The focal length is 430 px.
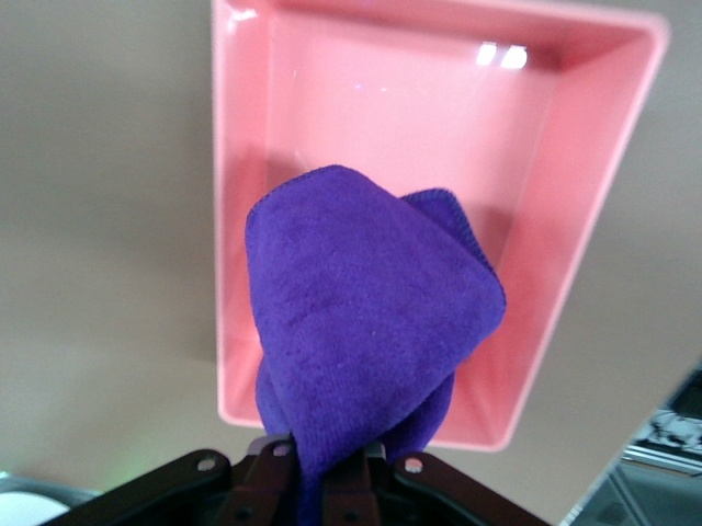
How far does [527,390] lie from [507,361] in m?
0.037

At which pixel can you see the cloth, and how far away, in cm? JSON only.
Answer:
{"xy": [363, 318], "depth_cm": 15.9}

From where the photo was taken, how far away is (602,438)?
0.484m

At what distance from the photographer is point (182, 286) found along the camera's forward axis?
407 mm

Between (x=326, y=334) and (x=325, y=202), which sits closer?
(x=326, y=334)

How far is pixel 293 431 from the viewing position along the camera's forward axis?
132mm

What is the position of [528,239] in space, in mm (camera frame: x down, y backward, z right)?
(-21, -348, 143)

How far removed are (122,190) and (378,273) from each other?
295mm

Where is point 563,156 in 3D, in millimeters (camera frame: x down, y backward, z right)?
(-79, -307, 152)

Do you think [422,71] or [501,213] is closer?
[422,71]

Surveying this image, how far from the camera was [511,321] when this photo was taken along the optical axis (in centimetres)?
36.3

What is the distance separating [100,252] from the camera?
39.2 centimetres

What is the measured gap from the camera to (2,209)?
0.375 metres

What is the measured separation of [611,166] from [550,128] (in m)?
0.090

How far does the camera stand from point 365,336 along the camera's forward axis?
0.154 m

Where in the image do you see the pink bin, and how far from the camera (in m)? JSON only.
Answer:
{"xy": [570, 263], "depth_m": 0.283}

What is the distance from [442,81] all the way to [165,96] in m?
0.218

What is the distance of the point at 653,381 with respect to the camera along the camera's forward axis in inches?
17.63

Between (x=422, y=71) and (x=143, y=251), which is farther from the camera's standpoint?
(x=143, y=251)
